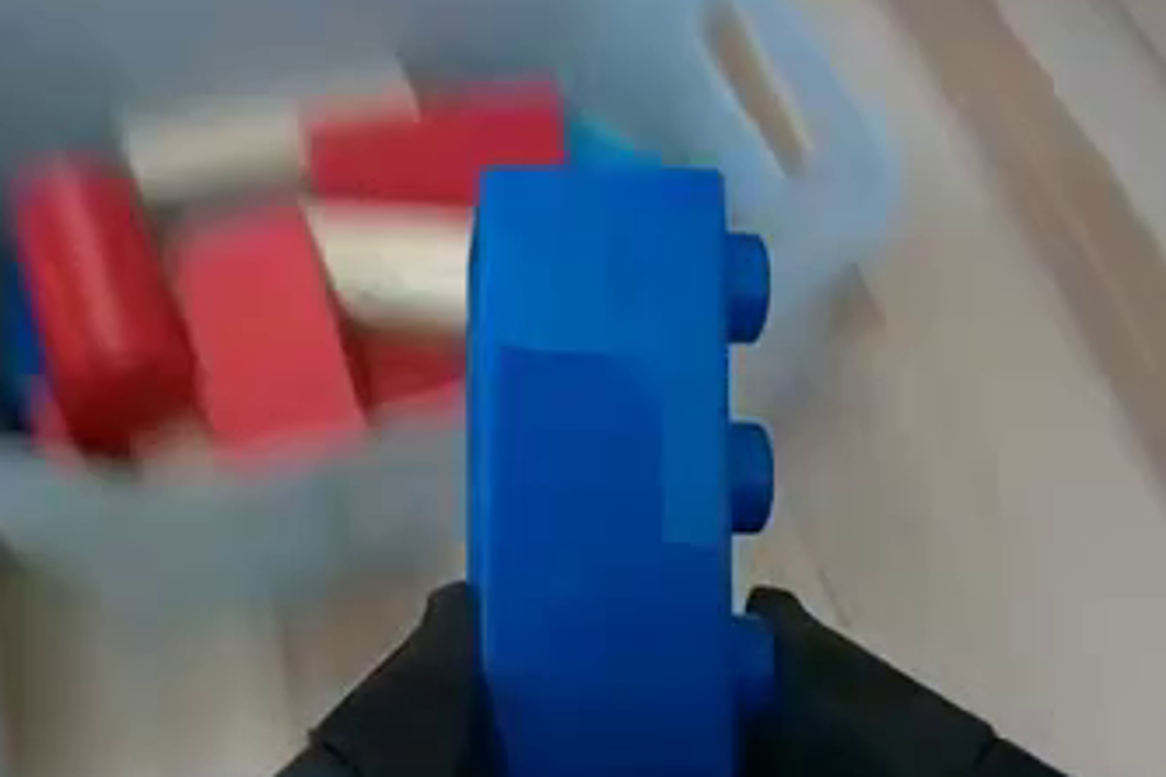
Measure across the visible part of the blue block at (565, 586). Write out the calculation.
Physical size ≈ 1.9 cm
Opposite edges: (477, 588), (729, 583)
Size in the image = sqrt((729 - 477)^2 + (588 - 583)^2) = 252 px
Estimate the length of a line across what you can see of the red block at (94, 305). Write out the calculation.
Physical size ≈ 2.8 cm
Opposite edges: (35, 325), (162, 284)
Size in the image = sqrt((162 - 35)^2 + (325 - 284)^2) = 133 px
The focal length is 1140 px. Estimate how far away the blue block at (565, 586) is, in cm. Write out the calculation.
Distance = focal length * physical size / size in the image = 1140 * 1.9 / 252 = 8.6 cm
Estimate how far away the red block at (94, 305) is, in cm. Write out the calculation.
Distance = focal length * physical size / size in the image = 1140 * 2.8 / 133 = 24.0 cm
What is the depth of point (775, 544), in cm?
26.7
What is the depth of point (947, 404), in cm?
29.4
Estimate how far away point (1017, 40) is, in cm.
38.6
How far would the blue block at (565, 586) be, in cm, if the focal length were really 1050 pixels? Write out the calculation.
Distance = focal length * physical size / size in the image = 1050 * 1.9 / 252 = 7.9 cm
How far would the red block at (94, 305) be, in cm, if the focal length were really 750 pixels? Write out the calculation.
Distance = focal length * physical size / size in the image = 750 * 2.8 / 133 = 15.8 cm
